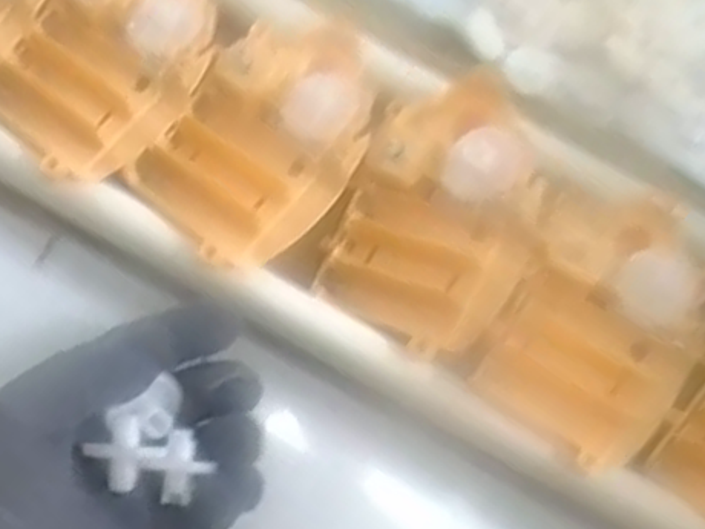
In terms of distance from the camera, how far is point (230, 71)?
1.331 ft

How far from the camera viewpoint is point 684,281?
0.402 metres

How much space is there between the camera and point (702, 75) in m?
0.464

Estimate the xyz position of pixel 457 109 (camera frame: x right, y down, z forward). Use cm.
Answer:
(3.9, -5.7, 41.0)

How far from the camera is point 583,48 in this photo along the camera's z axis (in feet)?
1.520

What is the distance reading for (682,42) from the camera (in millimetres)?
467

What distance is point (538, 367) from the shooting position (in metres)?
0.385

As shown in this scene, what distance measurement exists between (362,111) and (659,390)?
150mm

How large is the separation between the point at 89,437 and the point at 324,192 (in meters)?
0.128

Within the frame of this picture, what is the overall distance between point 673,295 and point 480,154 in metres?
0.088

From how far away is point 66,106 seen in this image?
399mm

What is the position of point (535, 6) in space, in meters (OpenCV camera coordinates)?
(0.075, -0.107, 0.465)

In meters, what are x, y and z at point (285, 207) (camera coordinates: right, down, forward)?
(-0.026, -0.021, 0.395)

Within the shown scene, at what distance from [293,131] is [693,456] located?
0.622 feet

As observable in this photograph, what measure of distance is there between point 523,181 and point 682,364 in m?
0.089

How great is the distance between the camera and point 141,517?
13.67 inches

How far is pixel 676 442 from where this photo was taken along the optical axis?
387 mm

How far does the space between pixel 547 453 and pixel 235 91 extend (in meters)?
0.179
